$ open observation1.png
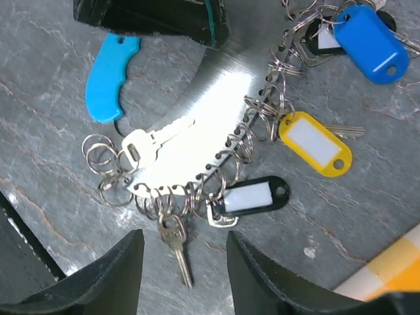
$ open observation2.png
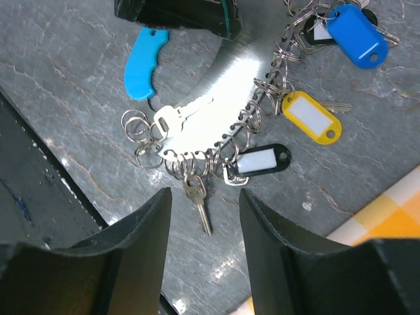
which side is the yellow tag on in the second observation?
Right.
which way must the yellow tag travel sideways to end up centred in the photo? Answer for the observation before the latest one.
Left.
